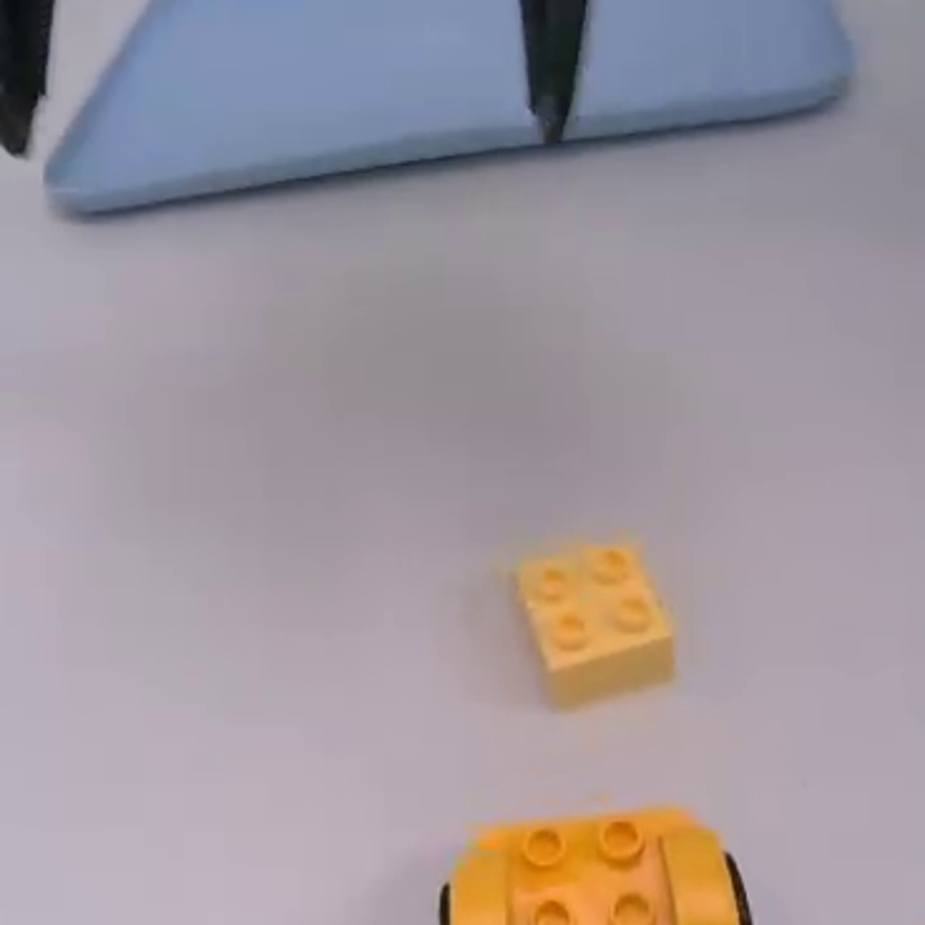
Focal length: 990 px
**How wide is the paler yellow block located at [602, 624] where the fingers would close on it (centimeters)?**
Approximately 3.2cm.

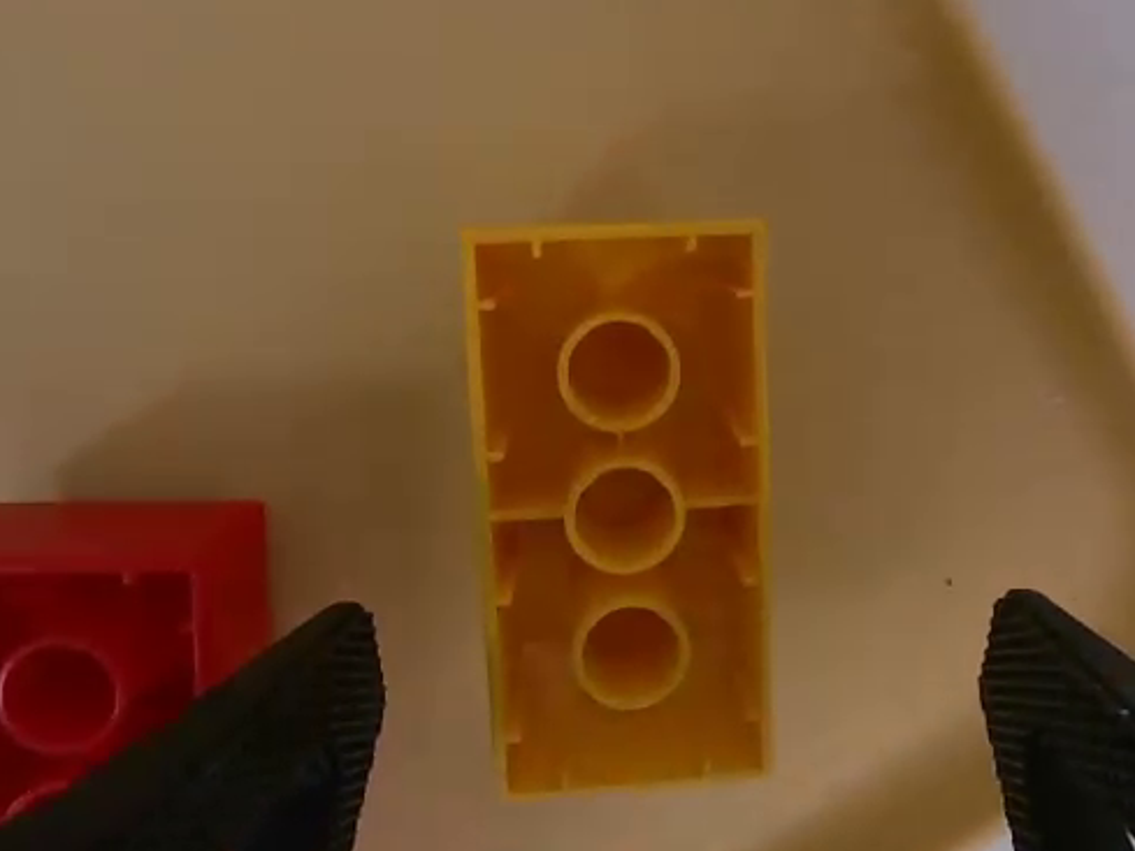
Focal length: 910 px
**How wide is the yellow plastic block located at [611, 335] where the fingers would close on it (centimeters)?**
Approximately 3.0cm.

